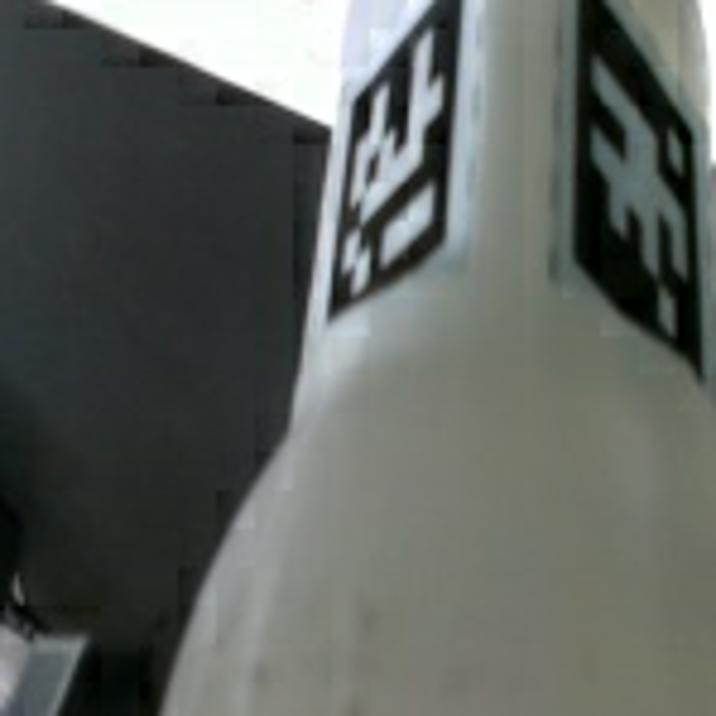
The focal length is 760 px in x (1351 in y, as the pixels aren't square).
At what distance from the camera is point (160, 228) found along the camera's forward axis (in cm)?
26.2

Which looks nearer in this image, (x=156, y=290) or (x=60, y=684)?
(x=60, y=684)

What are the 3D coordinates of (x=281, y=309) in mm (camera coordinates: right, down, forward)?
(-27, -10, 274)

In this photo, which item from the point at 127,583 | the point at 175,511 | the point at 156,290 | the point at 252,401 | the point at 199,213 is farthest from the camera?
the point at 127,583

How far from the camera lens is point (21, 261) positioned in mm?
284

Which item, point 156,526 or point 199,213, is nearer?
point 199,213

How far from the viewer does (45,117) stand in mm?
243

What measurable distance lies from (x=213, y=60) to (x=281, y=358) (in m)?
0.121

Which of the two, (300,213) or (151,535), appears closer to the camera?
(300,213)

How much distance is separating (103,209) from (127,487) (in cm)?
11.8

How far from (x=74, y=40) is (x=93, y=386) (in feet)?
0.377

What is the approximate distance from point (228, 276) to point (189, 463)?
0.087 metres

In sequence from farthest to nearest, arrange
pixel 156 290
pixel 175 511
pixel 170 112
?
pixel 175 511 → pixel 156 290 → pixel 170 112

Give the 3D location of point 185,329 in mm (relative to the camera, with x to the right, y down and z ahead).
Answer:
(-64, -6, 290)

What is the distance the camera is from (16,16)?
22.4cm

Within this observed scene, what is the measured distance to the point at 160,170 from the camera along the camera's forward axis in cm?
24.7

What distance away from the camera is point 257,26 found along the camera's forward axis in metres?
0.167

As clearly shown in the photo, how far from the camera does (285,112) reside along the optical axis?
0.226 m

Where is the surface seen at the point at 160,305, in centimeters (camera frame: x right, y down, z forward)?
(-7.2, -1.1, 28.4)

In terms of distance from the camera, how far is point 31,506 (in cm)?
38.4

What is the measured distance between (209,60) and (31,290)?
14.8 centimetres

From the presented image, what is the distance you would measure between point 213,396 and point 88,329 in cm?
4.8

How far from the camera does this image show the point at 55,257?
27.9 cm
